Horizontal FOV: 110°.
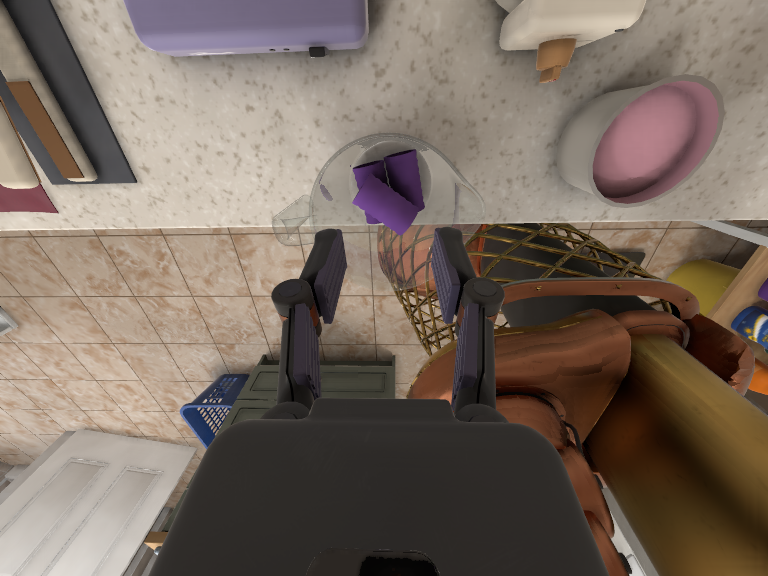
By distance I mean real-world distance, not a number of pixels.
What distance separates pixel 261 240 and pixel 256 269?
16.6 cm

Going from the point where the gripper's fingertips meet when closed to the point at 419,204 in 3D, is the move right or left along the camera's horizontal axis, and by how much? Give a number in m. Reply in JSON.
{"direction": "right", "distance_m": 0.038}

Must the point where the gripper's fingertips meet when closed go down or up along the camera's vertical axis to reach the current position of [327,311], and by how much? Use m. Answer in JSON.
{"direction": "down", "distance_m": 0.023}

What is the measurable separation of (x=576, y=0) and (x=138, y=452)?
320.0 centimetres

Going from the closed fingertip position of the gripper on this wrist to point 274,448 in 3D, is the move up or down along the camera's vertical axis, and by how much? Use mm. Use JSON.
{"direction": "down", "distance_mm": 43}

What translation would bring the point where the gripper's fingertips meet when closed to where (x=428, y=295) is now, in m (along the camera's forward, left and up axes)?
(0.470, -0.098, -0.030)

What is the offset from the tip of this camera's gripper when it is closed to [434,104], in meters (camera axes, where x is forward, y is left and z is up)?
(0.147, -0.051, 0.179)

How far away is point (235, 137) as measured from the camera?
12.01 inches

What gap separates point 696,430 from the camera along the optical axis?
30.5 centimetres

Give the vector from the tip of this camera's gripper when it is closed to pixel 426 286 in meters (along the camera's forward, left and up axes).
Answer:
(0.480, -0.095, -0.009)

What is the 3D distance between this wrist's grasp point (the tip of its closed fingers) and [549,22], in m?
0.220

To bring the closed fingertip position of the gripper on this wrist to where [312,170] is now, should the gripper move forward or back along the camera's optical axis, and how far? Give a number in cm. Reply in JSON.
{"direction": "forward", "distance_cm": 18.5}

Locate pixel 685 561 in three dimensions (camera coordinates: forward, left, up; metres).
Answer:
(0.308, -0.344, -0.312)

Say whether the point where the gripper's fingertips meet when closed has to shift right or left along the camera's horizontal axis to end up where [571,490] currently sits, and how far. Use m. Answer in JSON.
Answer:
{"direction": "right", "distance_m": 0.030}

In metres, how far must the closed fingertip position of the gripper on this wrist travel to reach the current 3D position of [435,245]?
0.026

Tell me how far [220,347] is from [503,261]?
1.641 m

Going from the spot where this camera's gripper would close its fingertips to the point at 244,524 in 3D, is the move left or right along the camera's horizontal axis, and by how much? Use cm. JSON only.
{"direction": "left", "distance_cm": 2.4}

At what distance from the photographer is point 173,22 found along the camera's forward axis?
0.222 meters

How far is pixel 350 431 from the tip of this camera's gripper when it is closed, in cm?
9.3

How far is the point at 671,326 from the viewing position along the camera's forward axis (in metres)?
0.399
